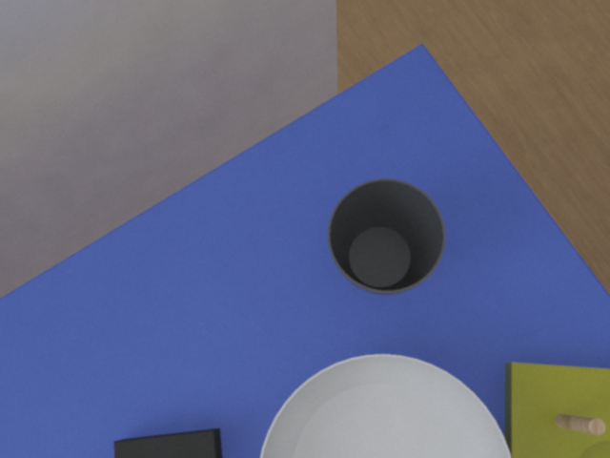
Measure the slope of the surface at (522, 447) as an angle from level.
0 deg
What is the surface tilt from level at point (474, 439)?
55 deg
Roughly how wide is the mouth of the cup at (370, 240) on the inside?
6.4cm
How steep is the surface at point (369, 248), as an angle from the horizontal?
0 deg
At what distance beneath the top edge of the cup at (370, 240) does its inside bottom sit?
6.8cm
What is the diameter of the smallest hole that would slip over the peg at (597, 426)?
0.8cm
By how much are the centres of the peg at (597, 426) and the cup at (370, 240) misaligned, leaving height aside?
15.0cm
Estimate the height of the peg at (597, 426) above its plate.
5.8cm
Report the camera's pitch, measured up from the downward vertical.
13 deg
